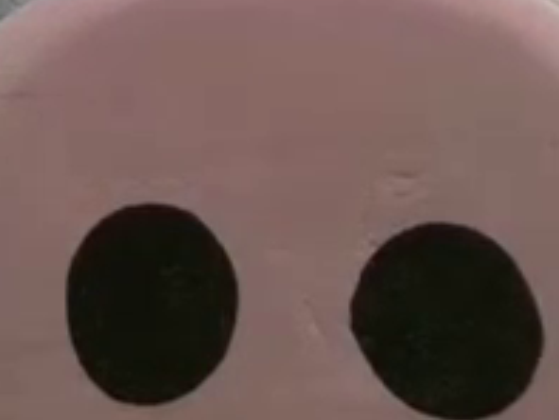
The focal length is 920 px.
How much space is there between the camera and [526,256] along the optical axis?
0.080 meters

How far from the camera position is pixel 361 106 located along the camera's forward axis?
3.16 inches

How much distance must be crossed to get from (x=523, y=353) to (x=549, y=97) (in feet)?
0.071

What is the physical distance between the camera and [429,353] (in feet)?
0.260

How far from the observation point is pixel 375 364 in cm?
7.9

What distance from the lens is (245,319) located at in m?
0.079

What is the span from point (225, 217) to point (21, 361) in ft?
0.069

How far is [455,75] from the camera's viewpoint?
0.265ft

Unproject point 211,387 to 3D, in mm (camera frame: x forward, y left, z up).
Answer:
(78, 6, -15)

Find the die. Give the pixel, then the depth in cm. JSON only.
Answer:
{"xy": [305, 327], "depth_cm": 7.9}

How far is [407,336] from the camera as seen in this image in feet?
0.260

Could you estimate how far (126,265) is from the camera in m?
0.079

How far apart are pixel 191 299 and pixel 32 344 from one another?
14 millimetres

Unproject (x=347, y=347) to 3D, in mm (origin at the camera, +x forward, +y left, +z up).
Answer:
(79, -5, -11)
